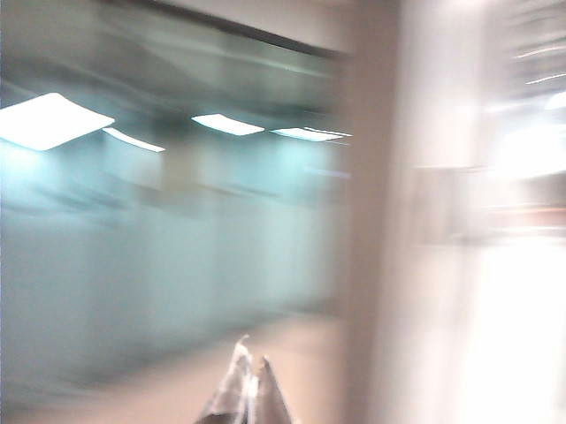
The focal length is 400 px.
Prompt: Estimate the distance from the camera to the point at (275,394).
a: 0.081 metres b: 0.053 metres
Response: a

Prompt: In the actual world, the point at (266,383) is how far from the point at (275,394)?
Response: 0.006 metres

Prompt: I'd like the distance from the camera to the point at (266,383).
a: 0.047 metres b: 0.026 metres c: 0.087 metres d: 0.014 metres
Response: c

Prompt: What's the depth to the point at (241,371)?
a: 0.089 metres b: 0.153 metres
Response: a

